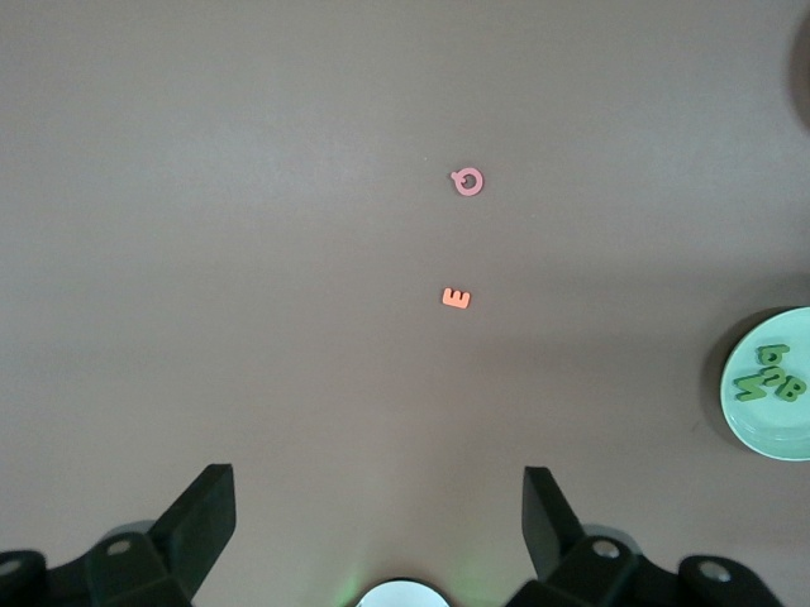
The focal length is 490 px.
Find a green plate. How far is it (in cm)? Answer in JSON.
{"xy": [766, 405], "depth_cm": 62.2}
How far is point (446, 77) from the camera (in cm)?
57.3
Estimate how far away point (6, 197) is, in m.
0.632
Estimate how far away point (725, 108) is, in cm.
56.1
